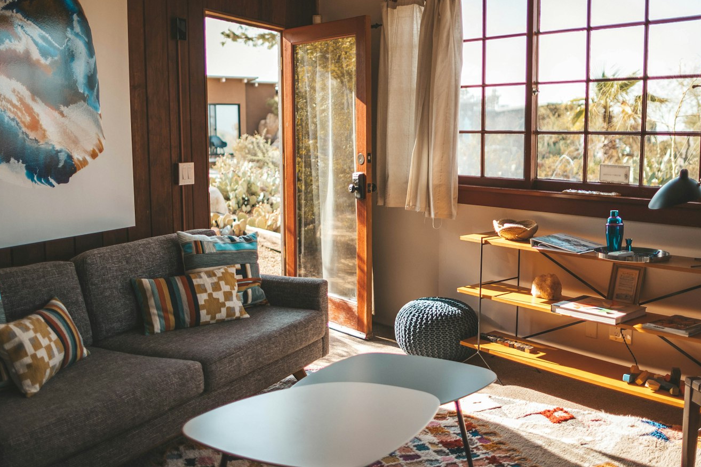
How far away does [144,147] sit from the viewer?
11.9ft

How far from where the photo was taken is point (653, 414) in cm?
306

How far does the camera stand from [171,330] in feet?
10.4

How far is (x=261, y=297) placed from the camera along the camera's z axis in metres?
3.56

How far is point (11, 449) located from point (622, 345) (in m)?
2.79

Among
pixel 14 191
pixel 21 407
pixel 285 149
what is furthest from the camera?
pixel 285 149

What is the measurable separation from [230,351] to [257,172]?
4.87 meters

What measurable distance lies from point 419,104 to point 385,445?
2530 millimetres

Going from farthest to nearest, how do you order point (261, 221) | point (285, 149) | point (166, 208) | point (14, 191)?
point (261, 221), point (285, 149), point (166, 208), point (14, 191)

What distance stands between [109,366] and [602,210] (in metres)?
2.45

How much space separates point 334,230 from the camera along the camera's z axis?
14.8 ft

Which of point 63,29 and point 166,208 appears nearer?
point 63,29

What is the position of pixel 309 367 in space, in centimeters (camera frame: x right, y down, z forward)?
(-23, 75, 382)

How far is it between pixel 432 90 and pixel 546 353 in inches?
64.4

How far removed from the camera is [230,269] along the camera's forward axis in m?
3.41

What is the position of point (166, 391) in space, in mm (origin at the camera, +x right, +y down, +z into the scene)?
(-696, 600, 2612)

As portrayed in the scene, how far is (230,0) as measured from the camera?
410 centimetres

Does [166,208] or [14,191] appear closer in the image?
[14,191]

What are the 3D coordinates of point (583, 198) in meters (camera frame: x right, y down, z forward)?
(1.23, -0.19, 3.48)

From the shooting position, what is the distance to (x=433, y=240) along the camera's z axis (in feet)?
14.1

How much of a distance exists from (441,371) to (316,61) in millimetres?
2573

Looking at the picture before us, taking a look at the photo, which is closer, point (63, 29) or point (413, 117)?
point (63, 29)

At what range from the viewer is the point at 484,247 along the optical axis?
403 centimetres
